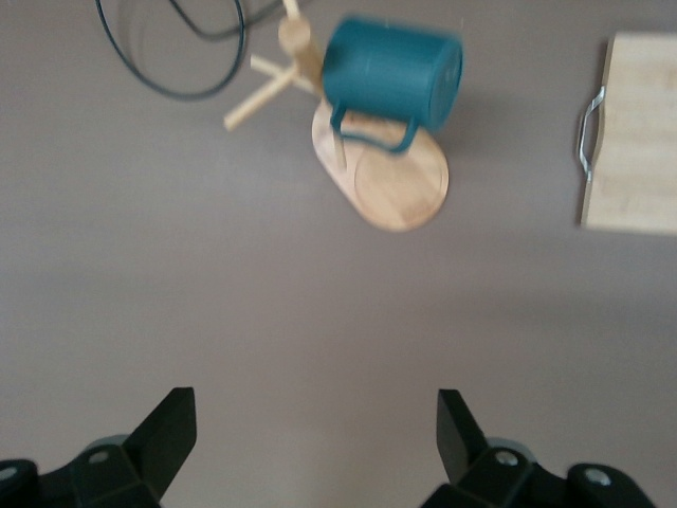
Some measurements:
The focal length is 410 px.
Lining the jaws up with the rack @ (397, 195) requires a translation of 87mm right and 114mm up.
The side-to-side move that centers the gripper on the cup @ (391, 72) is 49mm right.
Ignoring sideways offset, the cup @ (391, 72) is ahead of the fingertips along the gripper's pointing direction by 175mm.
